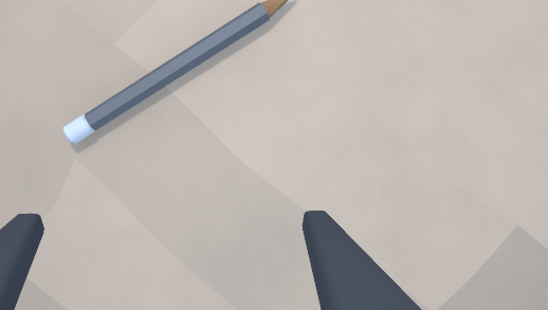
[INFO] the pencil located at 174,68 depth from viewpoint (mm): 198
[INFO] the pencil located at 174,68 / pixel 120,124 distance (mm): 37
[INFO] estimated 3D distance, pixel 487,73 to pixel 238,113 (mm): 111
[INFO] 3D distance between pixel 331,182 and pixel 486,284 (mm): 80
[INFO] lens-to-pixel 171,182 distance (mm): 206
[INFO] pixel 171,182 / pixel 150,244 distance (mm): 31
